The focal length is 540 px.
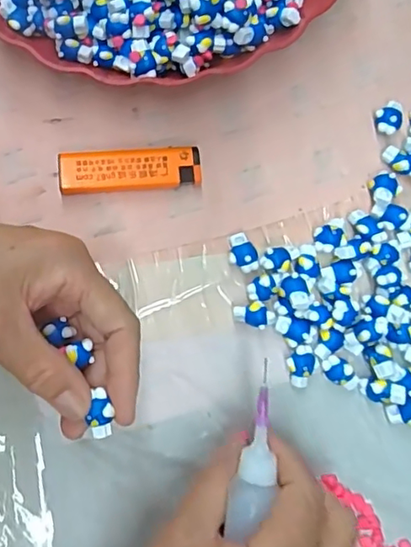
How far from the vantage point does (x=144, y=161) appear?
11.62 inches

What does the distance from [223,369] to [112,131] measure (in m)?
0.149

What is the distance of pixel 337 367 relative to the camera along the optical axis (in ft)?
1.032

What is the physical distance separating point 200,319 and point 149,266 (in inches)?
1.59

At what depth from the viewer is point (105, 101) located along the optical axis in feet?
0.994

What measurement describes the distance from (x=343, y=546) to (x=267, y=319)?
10.6cm

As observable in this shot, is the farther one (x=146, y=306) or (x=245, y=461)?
(x=146, y=306)

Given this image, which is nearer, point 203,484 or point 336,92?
point 203,484

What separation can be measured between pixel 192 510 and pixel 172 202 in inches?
6.15

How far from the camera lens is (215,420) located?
311 mm

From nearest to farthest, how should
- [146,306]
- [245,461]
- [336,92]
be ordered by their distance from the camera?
[245,461] < [146,306] < [336,92]

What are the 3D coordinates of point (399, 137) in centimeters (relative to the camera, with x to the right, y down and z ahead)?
(11.2, -8.3, 33.2)

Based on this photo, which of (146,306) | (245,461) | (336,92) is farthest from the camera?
(336,92)

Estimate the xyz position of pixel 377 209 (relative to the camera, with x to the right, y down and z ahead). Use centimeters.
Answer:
(9.5, -3.9, 32.4)

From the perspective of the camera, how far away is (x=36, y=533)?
29.1 centimetres

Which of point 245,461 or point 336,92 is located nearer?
point 245,461

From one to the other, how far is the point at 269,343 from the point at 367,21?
20.9cm

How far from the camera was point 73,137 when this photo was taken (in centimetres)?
30.1

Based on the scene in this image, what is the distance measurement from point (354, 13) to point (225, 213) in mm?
154

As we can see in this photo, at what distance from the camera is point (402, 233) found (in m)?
0.326

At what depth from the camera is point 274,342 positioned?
31.4 cm

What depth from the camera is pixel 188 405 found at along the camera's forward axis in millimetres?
308

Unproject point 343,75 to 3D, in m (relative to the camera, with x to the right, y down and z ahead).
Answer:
(0.083, -0.124, 0.335)
